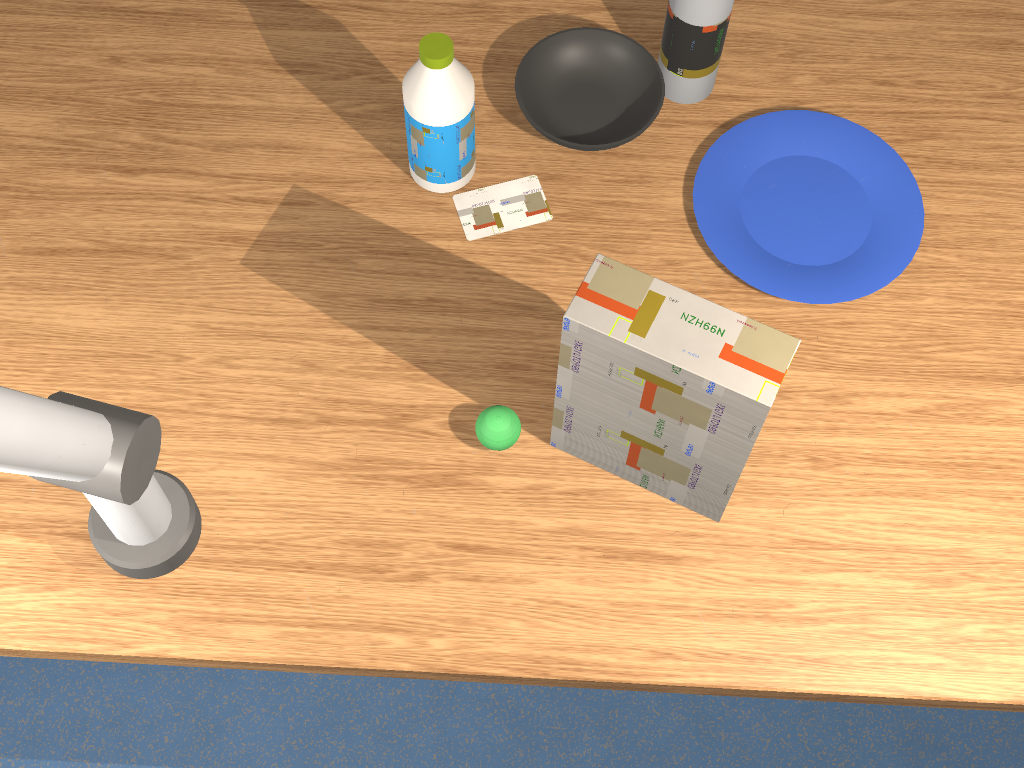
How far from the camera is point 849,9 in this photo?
4.593ft

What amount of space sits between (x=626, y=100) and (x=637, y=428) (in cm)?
42.1

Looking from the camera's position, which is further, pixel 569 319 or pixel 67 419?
pixel 569 319

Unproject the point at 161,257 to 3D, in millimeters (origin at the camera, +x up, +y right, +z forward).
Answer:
(119, -330, 1253)

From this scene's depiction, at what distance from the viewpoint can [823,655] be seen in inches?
43.17

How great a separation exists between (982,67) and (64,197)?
3.048 feet

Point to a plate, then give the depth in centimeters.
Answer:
(808, 206), 128.6 centimeters

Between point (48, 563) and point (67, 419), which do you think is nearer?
point (67, 419)

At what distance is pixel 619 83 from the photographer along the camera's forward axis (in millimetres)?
1344

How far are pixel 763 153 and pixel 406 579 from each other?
0.548m

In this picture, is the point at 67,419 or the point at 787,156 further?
the point at 787,156

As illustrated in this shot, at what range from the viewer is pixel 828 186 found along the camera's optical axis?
1296 millimetres

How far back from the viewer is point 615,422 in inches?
42.26

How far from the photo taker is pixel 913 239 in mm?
1259

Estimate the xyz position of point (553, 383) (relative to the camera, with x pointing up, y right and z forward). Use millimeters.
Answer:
(0, 37, 1202)

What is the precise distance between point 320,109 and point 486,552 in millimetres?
493

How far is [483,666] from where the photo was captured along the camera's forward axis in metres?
1.088

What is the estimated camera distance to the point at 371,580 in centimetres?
111.9

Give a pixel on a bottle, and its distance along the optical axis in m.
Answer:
(439, 117), 1.185 m
